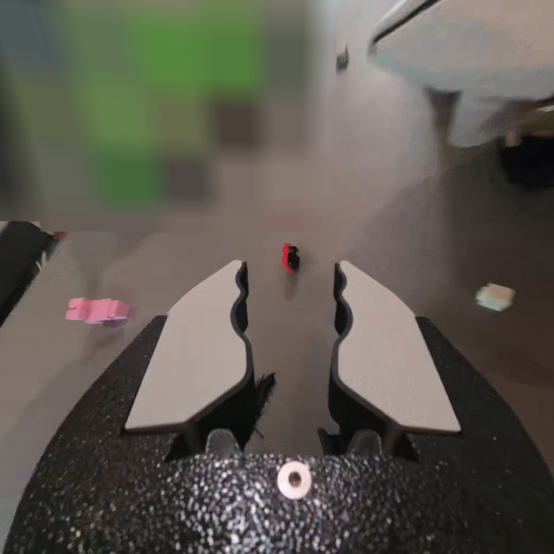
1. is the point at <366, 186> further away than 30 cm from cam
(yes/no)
No
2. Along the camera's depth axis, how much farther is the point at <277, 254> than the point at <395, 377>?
14.4 cm
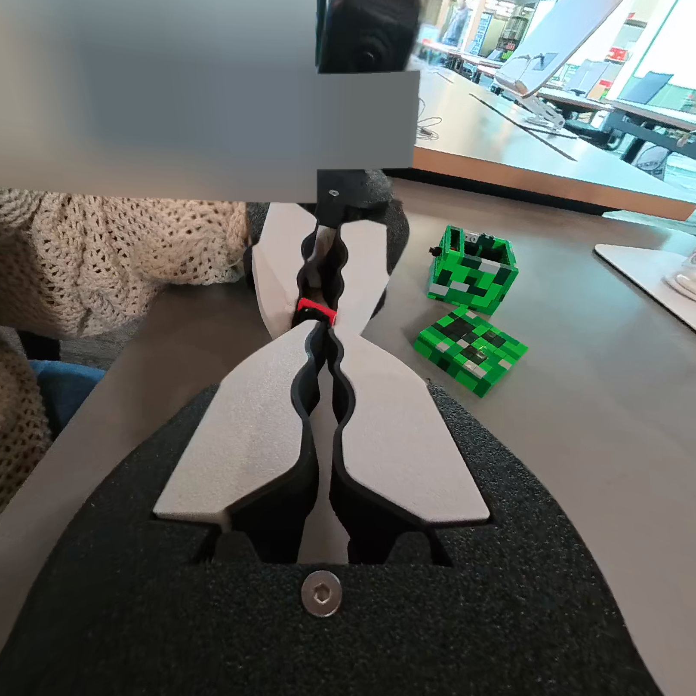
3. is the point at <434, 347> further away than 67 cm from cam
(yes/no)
No
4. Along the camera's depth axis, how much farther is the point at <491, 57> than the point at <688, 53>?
74.0 cm
